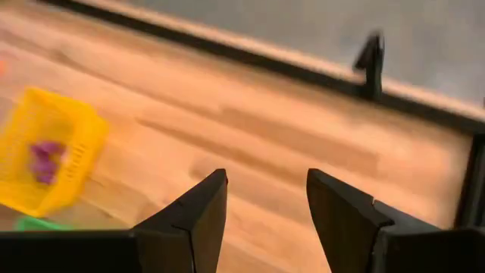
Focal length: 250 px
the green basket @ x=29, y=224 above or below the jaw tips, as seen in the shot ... Below
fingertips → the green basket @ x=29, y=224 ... 34.9 centimeters
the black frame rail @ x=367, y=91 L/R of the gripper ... Right
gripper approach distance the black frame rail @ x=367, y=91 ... 22.2 centimeters
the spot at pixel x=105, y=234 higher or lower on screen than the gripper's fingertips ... Lower
